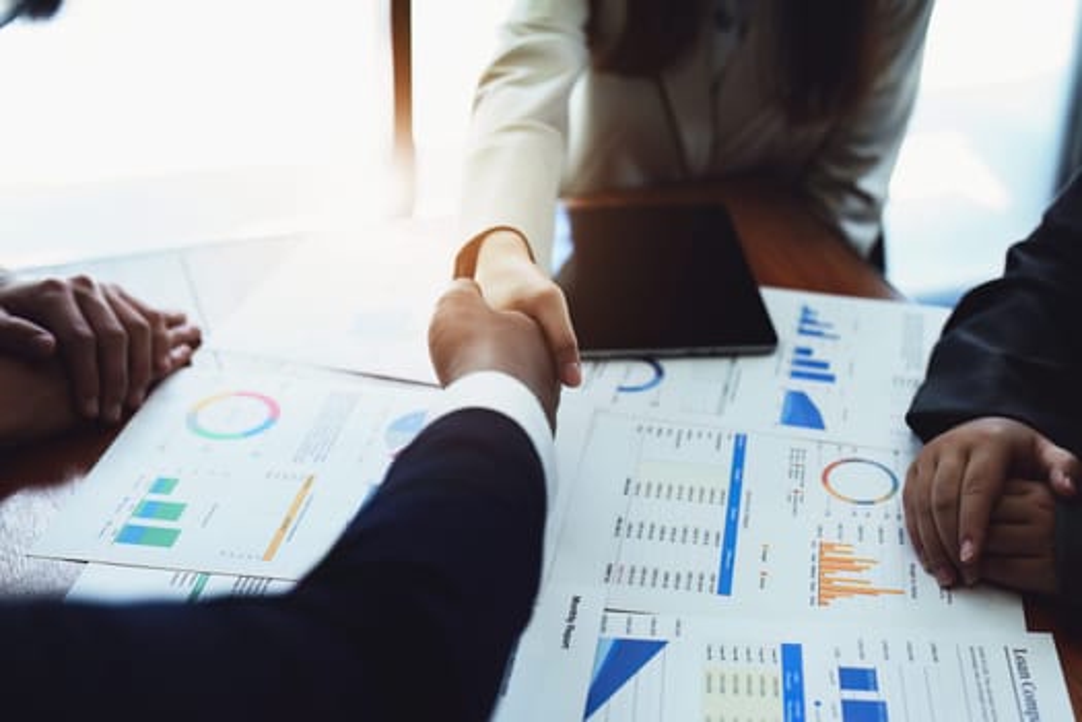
the black tablet seen at x=660, y=283 depth: 1.5 m
distance from camera to the paper sheet seen at x=235, y=473: 1.2 m
depth excess of point x=108, y=378 over the white shirt cuff seen at x=510, y=407: 0.3 m
nearest to cam (point x=240, y=54|point x=110, y=520): point x=110, y=520
point x=458, y=444 distance to camera: 1.0 m
